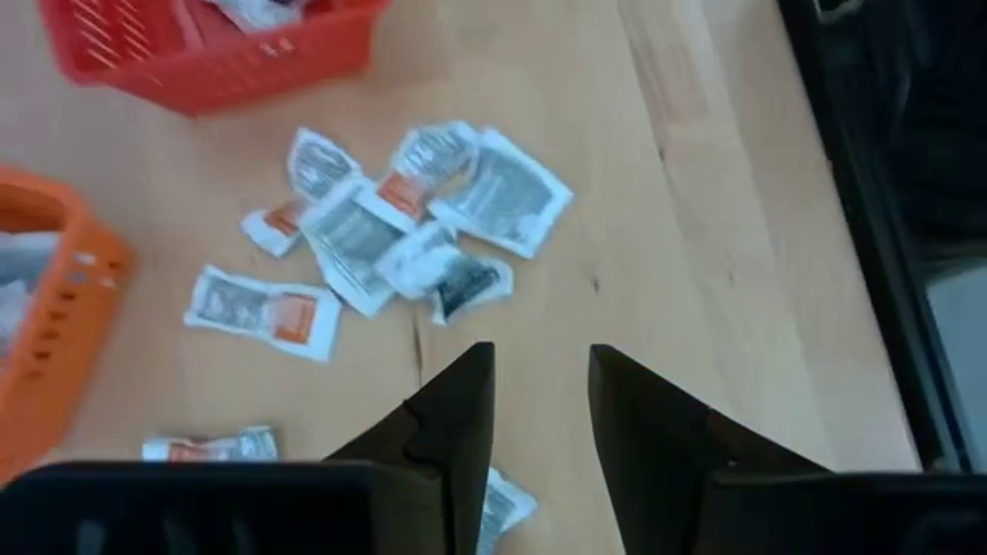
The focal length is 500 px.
6 cm of clearance, enough for the white sachet at [279, 313]? (yes/no)
Answer:
Yes.
How long is the white sachet at [279, 313] physically? Use cm. Roughly is fine. Digits only.
Answer:
6
i need the depth for the red basket at [182, 37]
Use cm. Roughly is fine. Digits only.
Answer:
23
Find the depth of the white sachet at [279, 313]. Use cm. Roughly is fine. Digits only.
Answer:
22
